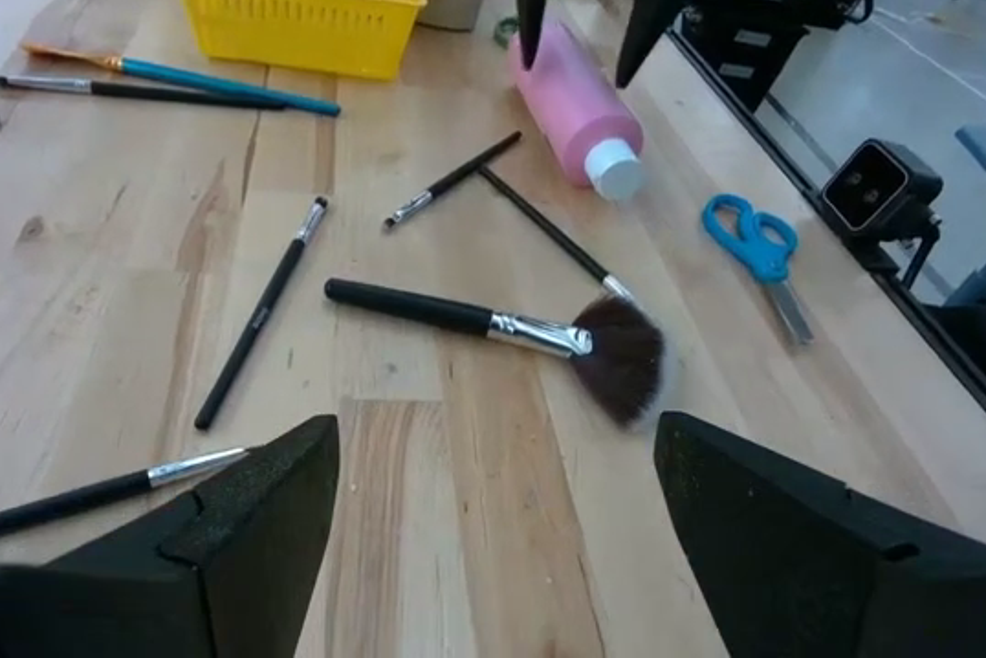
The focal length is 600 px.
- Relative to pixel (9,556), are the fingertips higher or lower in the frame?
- Higher.
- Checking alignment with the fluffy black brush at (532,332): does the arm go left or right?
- Right.
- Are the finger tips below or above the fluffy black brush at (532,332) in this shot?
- Below.
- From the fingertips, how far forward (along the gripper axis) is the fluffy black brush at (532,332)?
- About 13.6 centimeters.
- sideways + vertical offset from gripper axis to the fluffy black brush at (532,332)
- Right: 2.6 centimeters, down: 2.8 centimeters.
